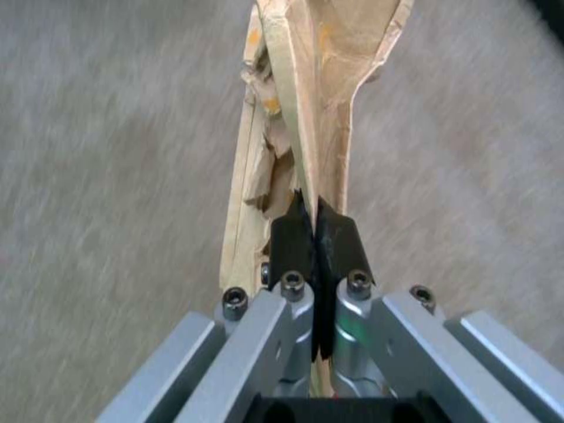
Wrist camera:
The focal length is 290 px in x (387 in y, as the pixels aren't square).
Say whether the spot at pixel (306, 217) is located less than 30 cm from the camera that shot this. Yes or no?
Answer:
Yes.
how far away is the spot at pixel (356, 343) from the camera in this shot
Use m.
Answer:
0.092
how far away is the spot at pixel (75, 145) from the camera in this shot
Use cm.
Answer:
29.9
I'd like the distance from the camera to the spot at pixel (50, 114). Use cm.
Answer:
30.2
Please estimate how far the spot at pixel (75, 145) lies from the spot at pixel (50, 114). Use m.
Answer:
0.039
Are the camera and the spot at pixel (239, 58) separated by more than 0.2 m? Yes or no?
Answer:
Yes.
